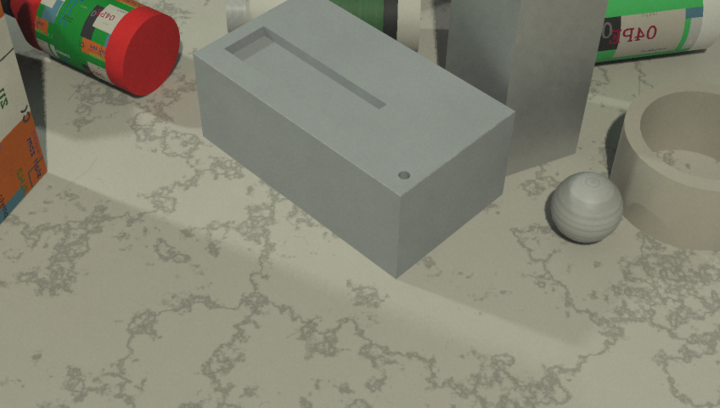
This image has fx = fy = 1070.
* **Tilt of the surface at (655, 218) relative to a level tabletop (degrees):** 90
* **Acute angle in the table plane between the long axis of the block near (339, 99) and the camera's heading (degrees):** 46
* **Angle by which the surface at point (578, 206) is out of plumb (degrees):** 42
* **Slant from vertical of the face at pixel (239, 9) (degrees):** 40
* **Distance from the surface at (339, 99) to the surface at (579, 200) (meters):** 0.147
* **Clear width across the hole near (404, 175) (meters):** 0.006
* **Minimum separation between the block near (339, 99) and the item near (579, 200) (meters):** 0.032
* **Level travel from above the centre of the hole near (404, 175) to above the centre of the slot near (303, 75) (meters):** 0.099
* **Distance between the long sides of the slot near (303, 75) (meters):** 0.032
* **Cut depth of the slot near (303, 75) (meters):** 0.007
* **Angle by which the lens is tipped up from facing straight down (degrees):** 44
